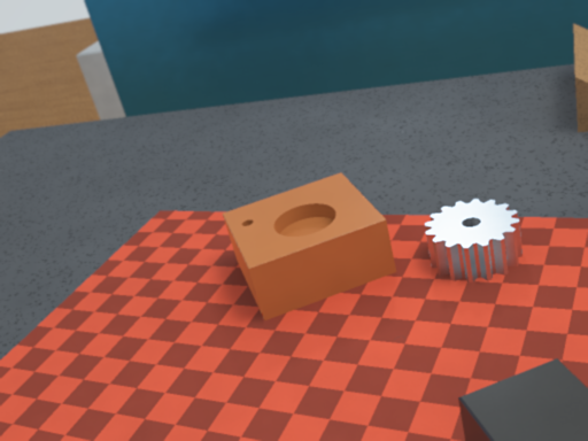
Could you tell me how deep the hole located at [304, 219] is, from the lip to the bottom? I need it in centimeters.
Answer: 0.9
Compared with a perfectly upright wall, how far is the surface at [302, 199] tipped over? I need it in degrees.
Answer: 89
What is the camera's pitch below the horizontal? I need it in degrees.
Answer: 28
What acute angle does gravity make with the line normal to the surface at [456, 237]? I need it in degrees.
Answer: 0
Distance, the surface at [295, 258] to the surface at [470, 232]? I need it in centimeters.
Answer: 8.9
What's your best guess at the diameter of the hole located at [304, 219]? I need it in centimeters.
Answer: 3.4
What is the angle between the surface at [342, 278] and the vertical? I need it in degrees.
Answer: 0
